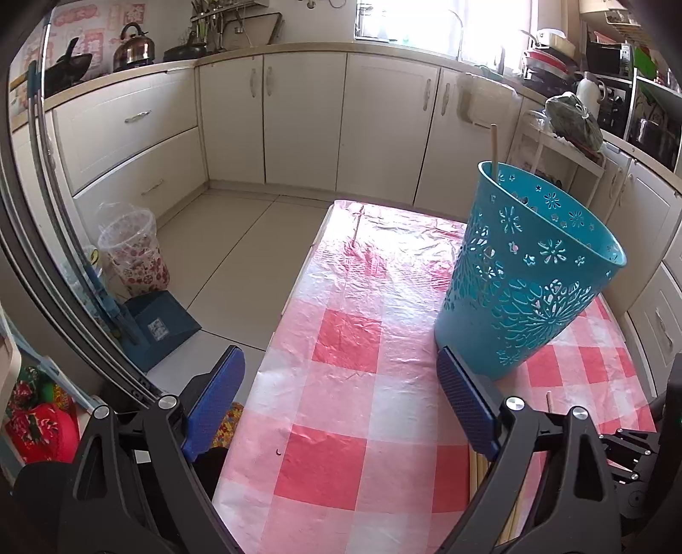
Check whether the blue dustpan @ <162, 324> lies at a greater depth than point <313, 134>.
No.

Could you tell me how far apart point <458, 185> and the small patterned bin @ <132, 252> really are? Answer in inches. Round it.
About 50 inches.

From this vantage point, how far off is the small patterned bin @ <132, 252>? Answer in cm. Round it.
About 61 centimetres.

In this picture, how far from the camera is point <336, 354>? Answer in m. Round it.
About 0.22 metres.

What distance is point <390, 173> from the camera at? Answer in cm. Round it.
About 110 centimetres.

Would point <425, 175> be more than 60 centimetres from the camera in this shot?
Yes.

